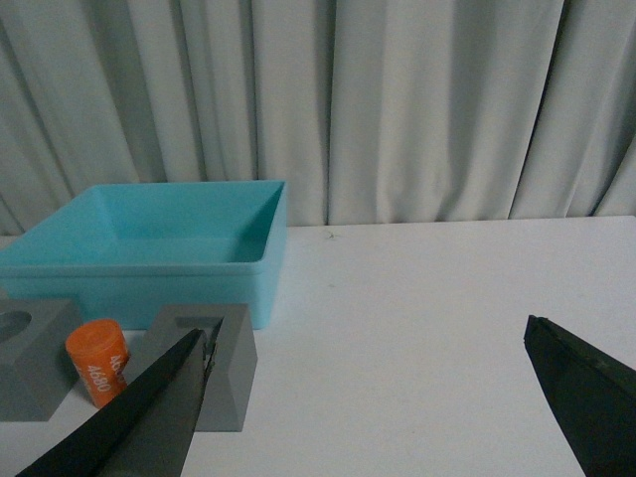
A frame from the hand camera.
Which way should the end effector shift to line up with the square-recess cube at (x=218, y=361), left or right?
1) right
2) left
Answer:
2) left
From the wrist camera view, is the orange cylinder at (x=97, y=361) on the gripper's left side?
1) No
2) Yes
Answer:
2) Yes
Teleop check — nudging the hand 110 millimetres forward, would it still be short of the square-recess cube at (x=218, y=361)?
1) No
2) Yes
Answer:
2) Yes
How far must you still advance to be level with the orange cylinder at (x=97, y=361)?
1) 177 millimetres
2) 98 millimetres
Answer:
1) 177 millimetres
